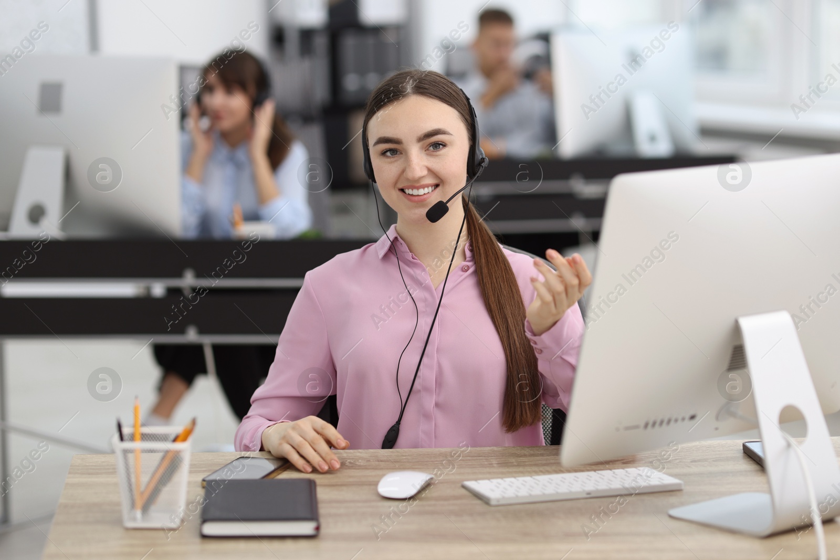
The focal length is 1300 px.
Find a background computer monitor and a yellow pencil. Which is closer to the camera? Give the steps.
Background computer monitor: at (615, 84), depth ≈ 402.0 cm
Yellow pencil: at (137, 458), depth ≈ 158.7 cm
Compare the depths: 158.7 < 402.0
Answer: yellow pencil
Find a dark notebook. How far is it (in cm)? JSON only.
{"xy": [261, 508], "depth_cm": 161.2}
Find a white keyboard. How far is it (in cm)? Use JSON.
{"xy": [572, 485], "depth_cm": 170.2}
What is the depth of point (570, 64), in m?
3.93
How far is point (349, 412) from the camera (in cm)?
196.1
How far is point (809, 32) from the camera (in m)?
5.28
